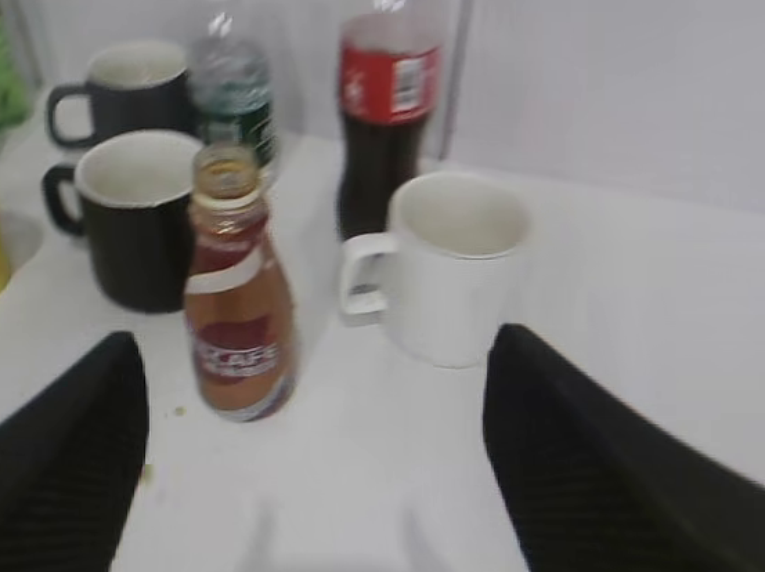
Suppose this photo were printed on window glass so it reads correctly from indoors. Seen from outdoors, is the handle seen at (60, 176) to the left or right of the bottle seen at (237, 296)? Right.
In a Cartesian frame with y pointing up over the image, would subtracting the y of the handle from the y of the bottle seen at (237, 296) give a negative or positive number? Negative.
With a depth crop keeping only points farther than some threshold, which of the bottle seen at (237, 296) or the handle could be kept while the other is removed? The handle.
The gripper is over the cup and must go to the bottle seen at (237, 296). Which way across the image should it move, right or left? Left.
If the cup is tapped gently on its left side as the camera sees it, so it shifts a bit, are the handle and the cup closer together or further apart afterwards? Further apart.
